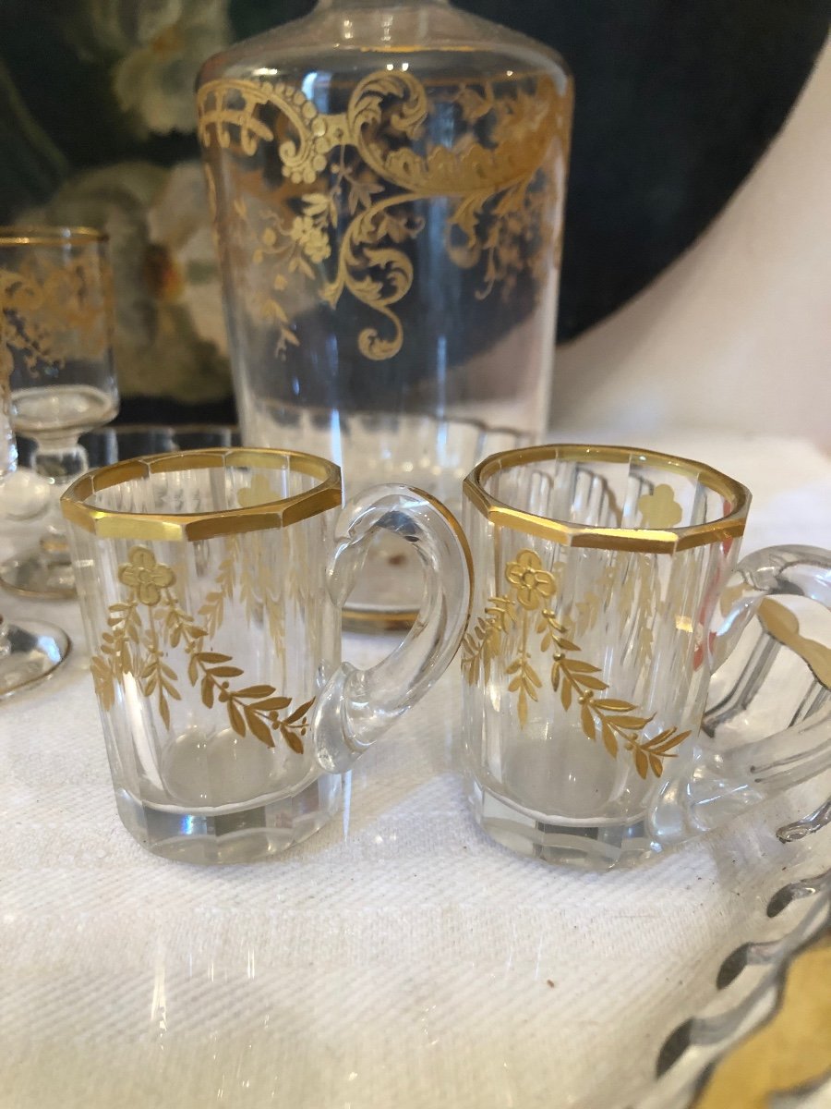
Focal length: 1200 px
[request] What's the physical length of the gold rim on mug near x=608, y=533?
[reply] 3.8 cm.
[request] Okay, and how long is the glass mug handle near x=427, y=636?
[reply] 4.0 cm.
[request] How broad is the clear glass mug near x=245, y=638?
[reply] 5.9 cm.
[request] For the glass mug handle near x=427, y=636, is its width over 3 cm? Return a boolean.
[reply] False
